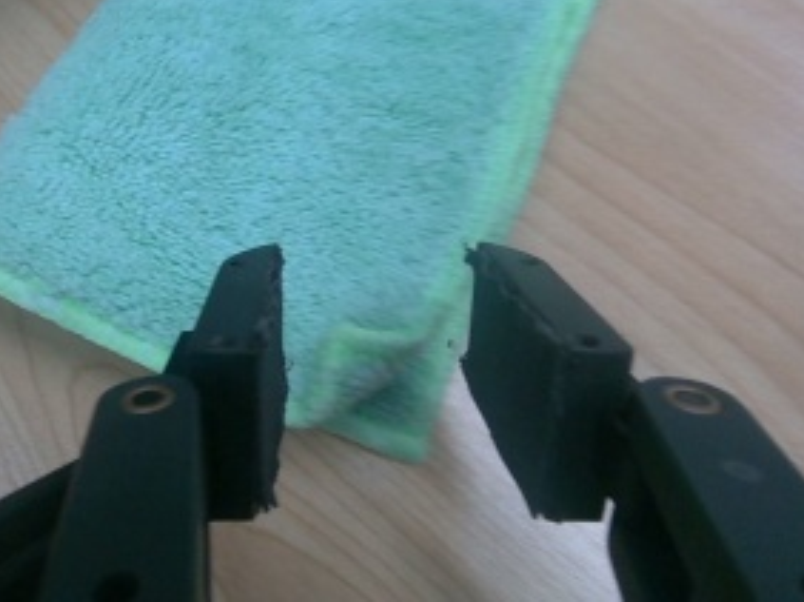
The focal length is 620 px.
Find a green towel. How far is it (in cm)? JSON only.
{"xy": [292, 98], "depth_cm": 16.3}
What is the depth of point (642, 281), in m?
0.147
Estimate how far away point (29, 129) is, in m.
0.166
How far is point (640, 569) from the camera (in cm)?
6.5
